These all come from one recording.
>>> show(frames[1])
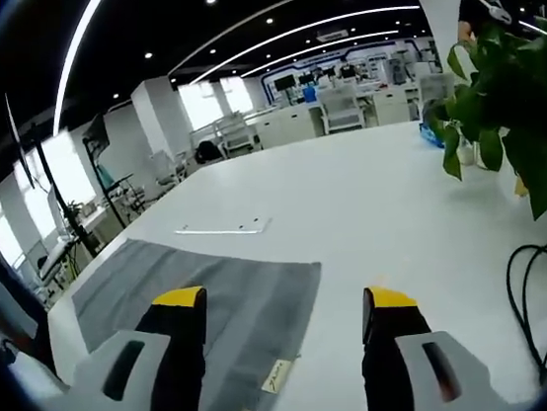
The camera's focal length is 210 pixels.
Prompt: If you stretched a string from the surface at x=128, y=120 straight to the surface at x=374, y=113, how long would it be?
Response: 533.1 cm

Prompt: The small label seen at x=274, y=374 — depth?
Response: 16.2 cm

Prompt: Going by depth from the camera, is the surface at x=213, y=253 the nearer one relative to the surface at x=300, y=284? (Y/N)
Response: N

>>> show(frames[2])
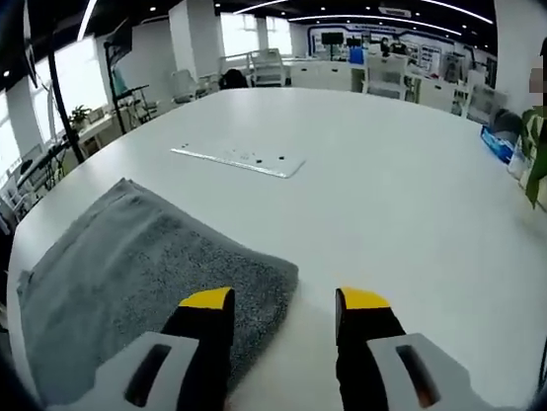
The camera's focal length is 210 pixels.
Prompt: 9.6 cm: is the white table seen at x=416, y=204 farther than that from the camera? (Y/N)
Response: Y

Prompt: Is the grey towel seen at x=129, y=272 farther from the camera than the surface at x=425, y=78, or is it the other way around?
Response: the surface at x=425, y=78

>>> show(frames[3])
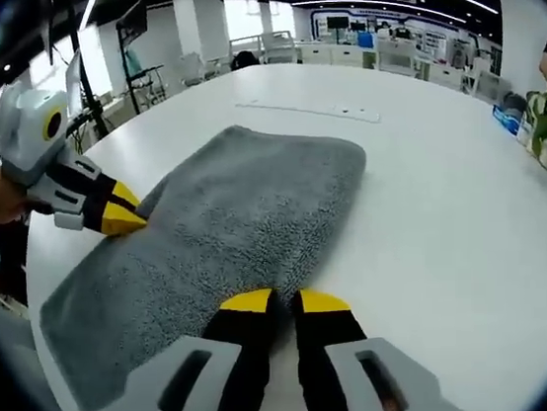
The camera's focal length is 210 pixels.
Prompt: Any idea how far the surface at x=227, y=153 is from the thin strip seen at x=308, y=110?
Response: 19.1 cm

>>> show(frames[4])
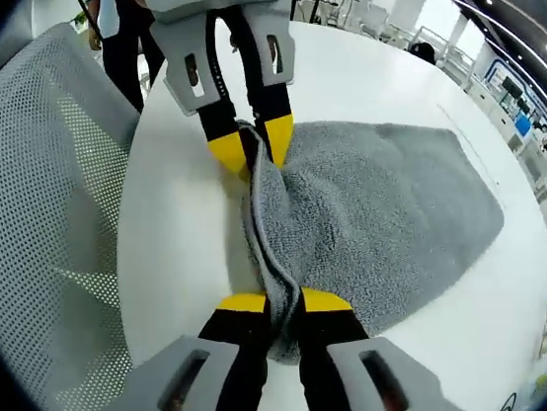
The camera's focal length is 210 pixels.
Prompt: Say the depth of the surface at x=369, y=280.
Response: 12.0 cm

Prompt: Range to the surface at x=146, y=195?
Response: 14.4 cm

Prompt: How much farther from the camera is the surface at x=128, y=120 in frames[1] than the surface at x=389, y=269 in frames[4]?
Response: 388.5 cm

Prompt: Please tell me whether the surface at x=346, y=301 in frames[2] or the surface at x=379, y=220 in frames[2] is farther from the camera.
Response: the surface at x=379, y=220 in frames[2]

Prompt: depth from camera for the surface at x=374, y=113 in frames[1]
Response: 209.7 cm

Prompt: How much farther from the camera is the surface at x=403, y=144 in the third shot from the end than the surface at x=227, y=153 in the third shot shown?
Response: 8.5 cm

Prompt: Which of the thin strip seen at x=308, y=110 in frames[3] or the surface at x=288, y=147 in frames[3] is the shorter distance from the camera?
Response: the surface at x=288, y=147 in frames[3]

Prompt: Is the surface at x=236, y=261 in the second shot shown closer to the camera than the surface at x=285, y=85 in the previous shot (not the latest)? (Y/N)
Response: Y

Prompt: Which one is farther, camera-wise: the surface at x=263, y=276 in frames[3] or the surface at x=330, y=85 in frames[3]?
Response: the surface at x=330, y=85 in frames[3]

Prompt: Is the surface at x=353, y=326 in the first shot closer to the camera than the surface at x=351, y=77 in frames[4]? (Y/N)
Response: Y

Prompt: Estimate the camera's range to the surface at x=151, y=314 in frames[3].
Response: 10.9 cm

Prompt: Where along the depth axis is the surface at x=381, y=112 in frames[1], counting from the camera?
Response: 202.2 cm

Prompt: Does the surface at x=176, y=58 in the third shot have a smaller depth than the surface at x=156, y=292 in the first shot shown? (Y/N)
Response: N

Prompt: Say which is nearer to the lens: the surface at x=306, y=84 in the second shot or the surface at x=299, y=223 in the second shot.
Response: the surface at x=299, y=223 in the second shot

